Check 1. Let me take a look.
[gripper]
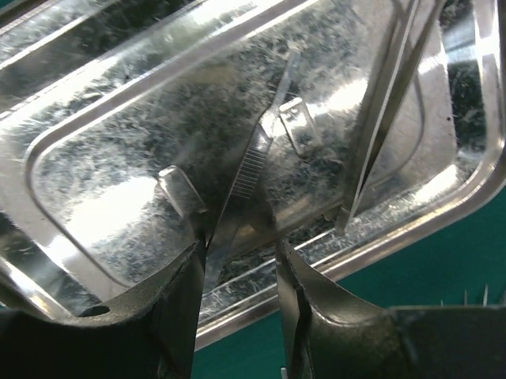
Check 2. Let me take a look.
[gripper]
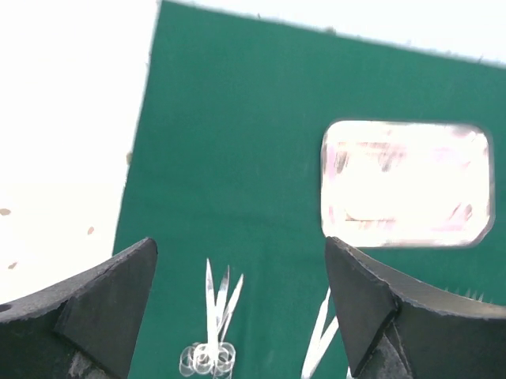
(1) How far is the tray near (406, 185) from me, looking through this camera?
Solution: 43.2 centimeters
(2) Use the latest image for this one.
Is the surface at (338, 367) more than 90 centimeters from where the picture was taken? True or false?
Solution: false
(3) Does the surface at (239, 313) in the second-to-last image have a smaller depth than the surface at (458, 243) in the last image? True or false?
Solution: true
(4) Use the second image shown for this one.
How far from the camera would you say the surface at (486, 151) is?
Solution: 44.3 centimeters
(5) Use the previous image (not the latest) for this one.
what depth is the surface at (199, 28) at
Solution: 11.3 centimeters
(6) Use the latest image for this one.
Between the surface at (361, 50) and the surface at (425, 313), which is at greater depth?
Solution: the surface at (361, 50)
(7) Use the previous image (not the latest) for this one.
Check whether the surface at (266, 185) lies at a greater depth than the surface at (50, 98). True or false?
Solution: true
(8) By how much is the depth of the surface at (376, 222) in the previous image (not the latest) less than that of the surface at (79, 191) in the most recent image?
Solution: 24.0 centimeters
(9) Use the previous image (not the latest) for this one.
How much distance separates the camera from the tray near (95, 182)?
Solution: 13.1 centimeters
